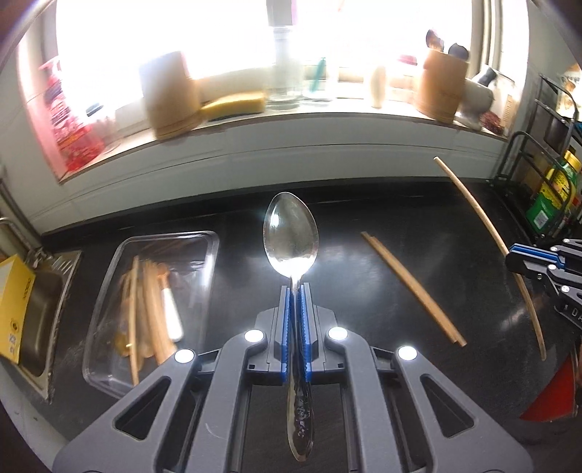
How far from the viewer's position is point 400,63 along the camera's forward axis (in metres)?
0.272

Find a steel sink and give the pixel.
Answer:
(40, 309)

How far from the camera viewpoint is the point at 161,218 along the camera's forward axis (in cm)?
41.8

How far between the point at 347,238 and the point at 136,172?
41.2cm

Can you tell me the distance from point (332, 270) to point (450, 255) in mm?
227

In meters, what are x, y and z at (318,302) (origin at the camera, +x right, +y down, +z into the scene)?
(0.037, 0.092, 0.298)

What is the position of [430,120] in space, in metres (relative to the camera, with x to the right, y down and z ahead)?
(0.261, -0.216, 0.320)

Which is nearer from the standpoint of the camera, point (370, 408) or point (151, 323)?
point (370, 408)

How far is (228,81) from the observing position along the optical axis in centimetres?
31.0

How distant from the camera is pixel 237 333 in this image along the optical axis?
0.273m

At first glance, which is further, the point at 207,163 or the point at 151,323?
the point at 207,163

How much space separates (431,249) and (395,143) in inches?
7.97

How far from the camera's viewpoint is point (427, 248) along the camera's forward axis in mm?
343

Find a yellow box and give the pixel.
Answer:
(13, 309)

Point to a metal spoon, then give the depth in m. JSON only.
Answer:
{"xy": [291, 236], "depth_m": 0.141}

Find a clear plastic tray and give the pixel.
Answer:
(204, 247)

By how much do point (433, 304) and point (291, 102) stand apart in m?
0.385

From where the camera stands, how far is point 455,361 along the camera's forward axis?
214 millimetres

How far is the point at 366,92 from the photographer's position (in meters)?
0.317

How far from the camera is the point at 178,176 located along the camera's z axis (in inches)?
14.47

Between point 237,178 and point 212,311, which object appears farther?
point 237,178
